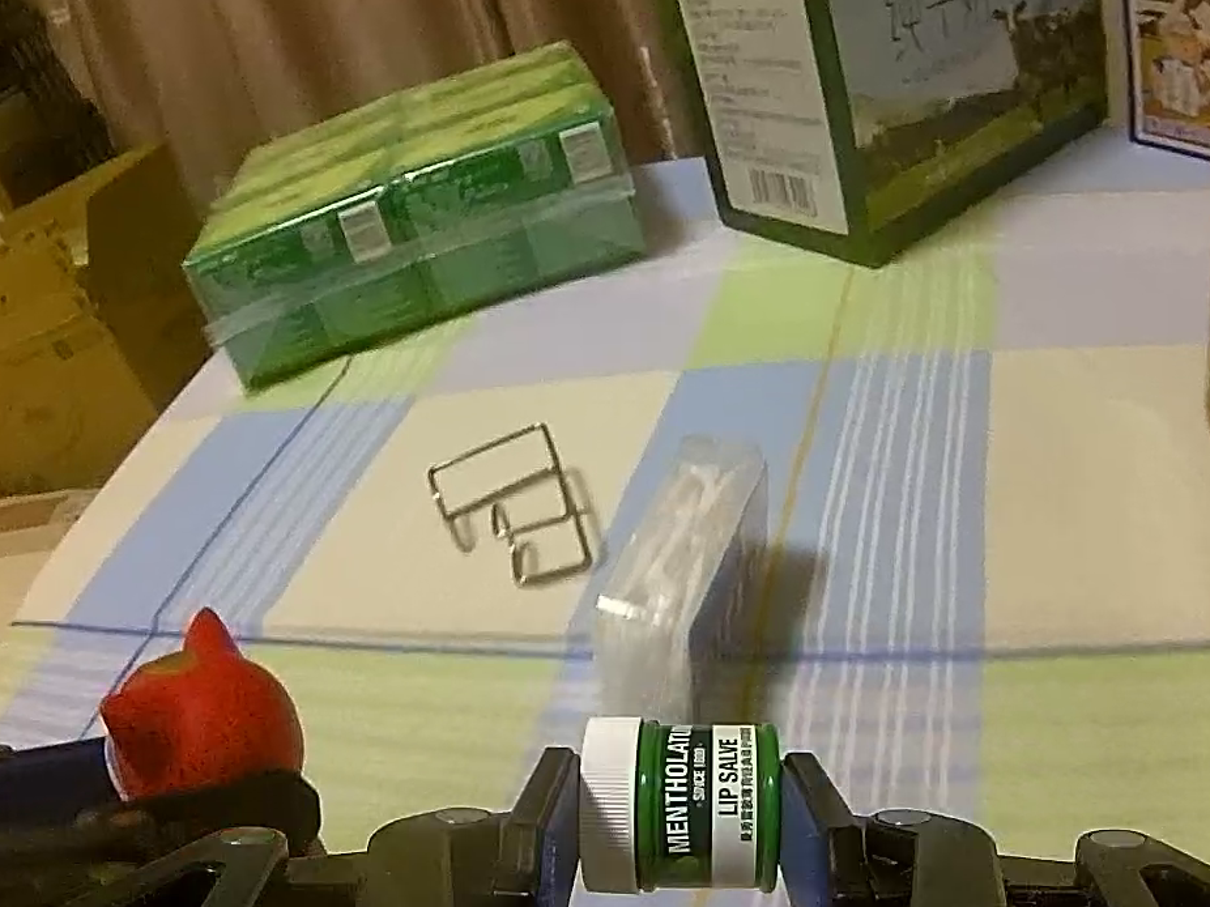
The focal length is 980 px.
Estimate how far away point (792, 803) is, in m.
0.12
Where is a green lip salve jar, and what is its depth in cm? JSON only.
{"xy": [677, 808], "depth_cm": 13.0}
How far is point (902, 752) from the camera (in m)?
0.28
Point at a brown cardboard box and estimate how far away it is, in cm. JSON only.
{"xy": [60, 341], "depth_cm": 104.3}
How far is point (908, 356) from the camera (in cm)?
43.3
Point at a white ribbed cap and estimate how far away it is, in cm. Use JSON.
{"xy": [612, 872], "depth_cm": 12.9}
